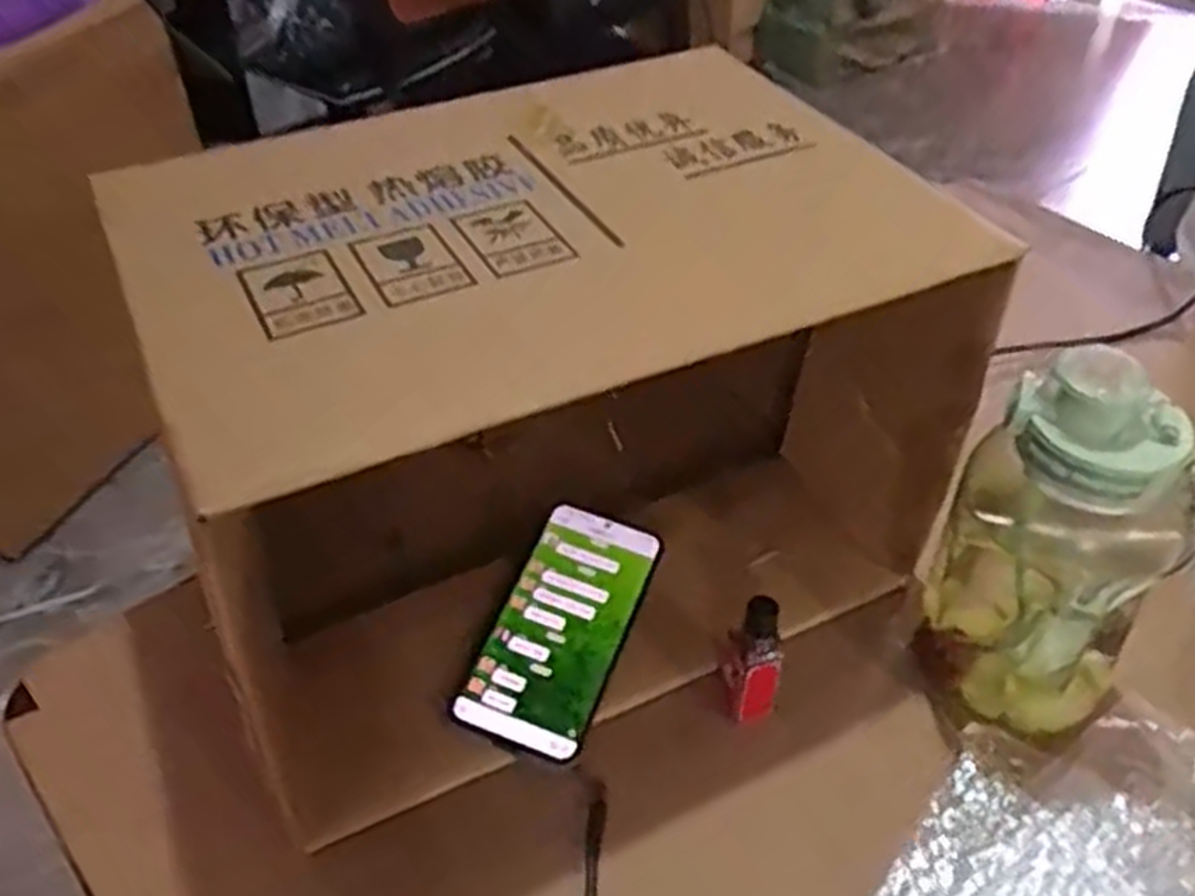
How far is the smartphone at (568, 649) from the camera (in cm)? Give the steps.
Edges: (605, 515), (508, 747)
True span parallel to the image plane ≈ 14.5 cm
Span in pixels = √((605 − 508)² + (747 − 515)²) = 251 px
Focal length ≈ 1030 px
Distance from the camera = focal length × true span ÷ span in pixels = 1030 × 14.5 ÷ 251 = 59.5 cm
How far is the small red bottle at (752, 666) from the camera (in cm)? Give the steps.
Edges: (767, 595), (741, 722)
True span parallel to the image plane ≈ 7.1 cm
Span in pixels = √((767 − 741)² + (722 − 595)²) = 130 px
Distance from the camera = focal length × true span ÷ span in pixels = 1030 × 7.1 ÷ 130 = 56.3 cm
